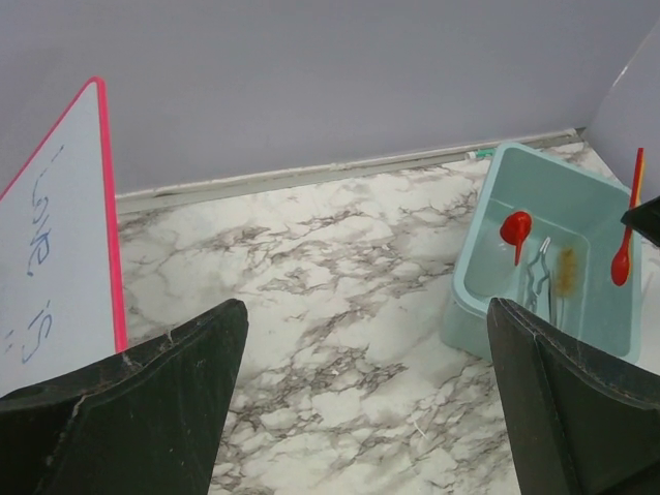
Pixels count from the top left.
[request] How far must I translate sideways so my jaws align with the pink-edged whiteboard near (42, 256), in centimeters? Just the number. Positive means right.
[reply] -29.8
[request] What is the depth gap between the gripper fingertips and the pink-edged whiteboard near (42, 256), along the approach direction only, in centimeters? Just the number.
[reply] 16.8
